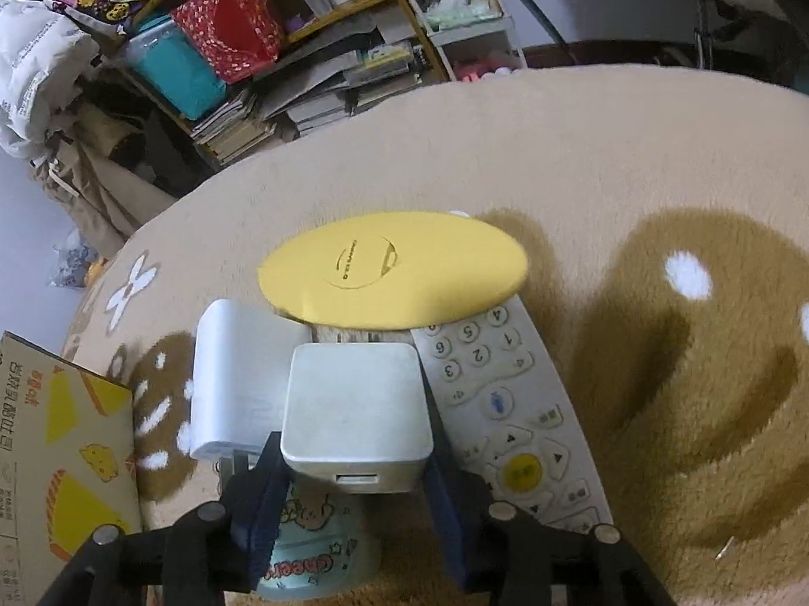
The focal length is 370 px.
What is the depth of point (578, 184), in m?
0.13
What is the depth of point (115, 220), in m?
0.90
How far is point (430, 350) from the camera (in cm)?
12.5
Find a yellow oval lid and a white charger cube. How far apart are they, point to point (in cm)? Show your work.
Yellow oval lid: pixel (381, 269), depth ≈ 14.2 cm
White charger cube: pixel (358, 432), depth ≈ 10.3 cm
Difference across the image ≈ 5.6 cm
Depth difference = 14.2 - 10.3 = 3.9 cm
Distance = sqrt(difference across the image^2 + depth difference^2) = sqrt(5.6^2 + 3.9^2) = 6.8 cm
